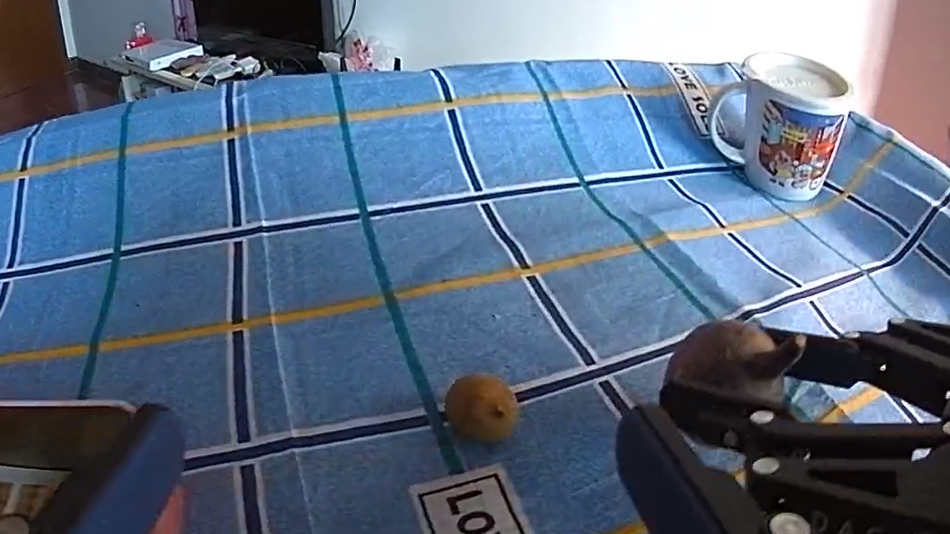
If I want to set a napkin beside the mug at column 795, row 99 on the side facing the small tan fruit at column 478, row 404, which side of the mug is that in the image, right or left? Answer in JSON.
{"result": "left"}
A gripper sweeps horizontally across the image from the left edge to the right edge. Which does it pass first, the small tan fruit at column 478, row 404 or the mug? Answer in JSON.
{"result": "the small tan fruit"}
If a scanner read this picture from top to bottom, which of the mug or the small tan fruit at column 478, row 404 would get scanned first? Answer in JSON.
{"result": "the mug"}
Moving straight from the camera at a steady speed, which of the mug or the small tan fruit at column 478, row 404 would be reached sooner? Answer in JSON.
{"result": "the small tan fruit"}
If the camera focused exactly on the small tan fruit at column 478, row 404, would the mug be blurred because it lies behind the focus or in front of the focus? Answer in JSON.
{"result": "behind the focus"}
